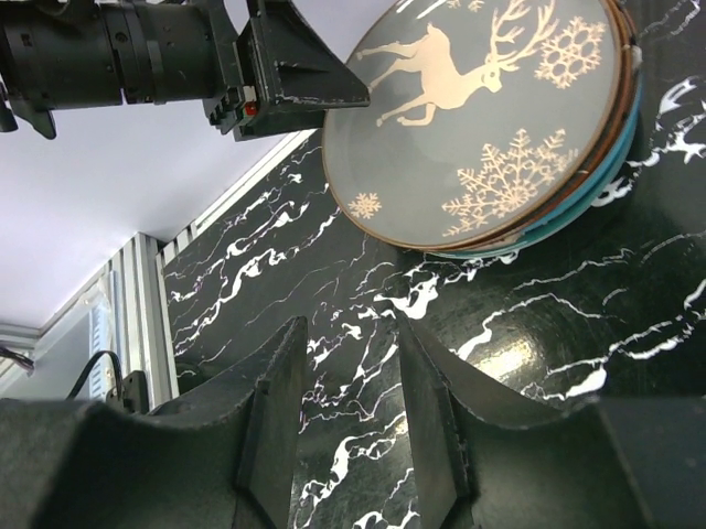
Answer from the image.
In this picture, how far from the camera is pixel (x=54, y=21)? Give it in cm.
22.8cm
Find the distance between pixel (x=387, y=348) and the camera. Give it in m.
0.343m
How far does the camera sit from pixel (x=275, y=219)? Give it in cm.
46.3cm
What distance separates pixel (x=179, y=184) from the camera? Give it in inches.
22.9in
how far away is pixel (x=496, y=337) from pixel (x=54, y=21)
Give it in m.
0.322m
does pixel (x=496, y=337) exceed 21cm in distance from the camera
Yep
